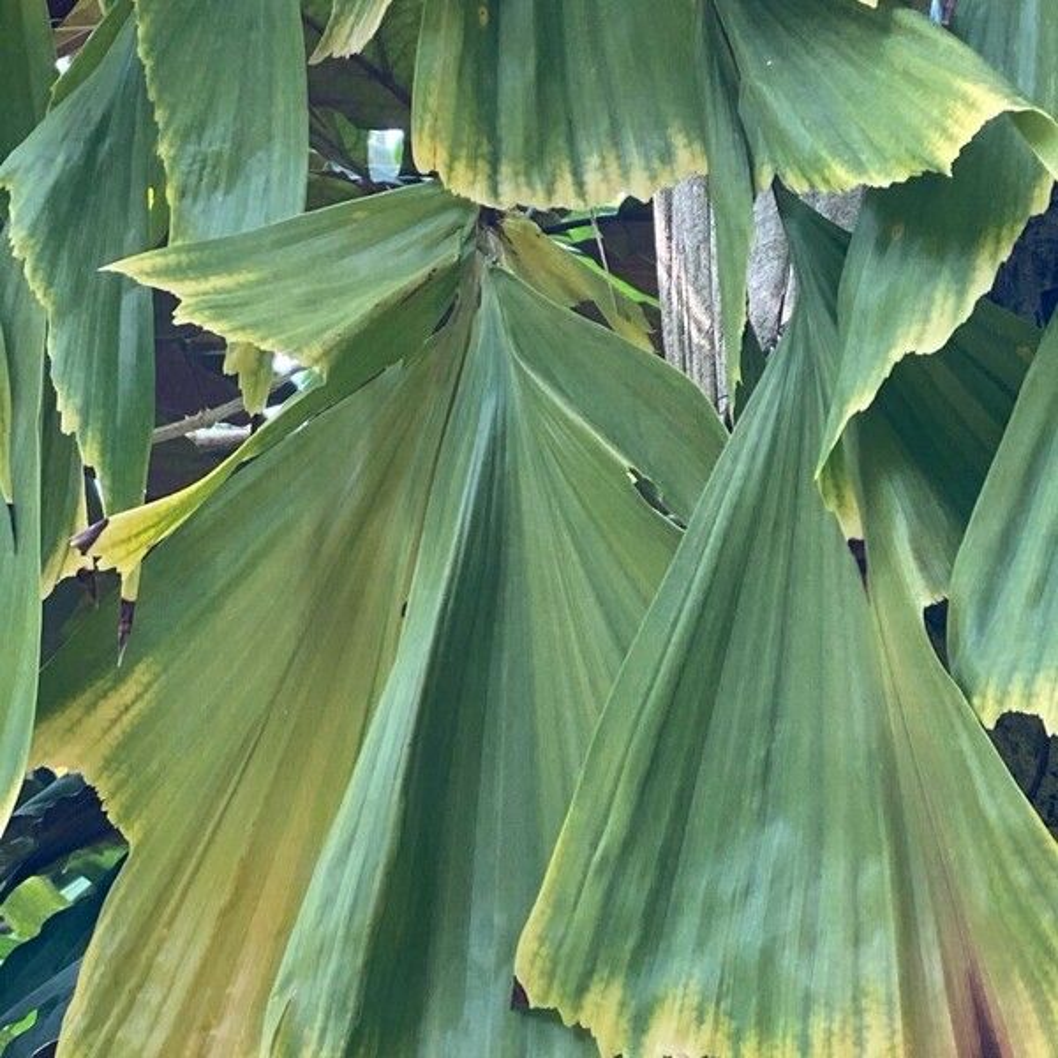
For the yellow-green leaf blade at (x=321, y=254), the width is nine centimetres.
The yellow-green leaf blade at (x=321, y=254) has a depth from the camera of one hundred eighteen centimetres.
